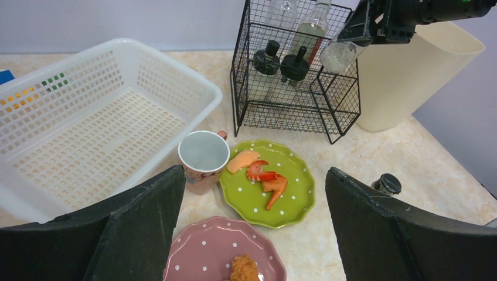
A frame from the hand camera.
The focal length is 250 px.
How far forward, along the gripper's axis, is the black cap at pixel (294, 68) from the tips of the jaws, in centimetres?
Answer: Approx. 37.8 cm.
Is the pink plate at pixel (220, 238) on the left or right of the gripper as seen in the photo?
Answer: Left, that's it.
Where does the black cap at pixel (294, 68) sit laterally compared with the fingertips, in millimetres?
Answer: About 87 mm right.
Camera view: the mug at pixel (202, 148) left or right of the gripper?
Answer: I'm going with left.
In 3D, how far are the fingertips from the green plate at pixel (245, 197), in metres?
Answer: Something like 0.336 m.
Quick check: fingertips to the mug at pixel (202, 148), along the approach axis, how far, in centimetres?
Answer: It's 19.4 cm.
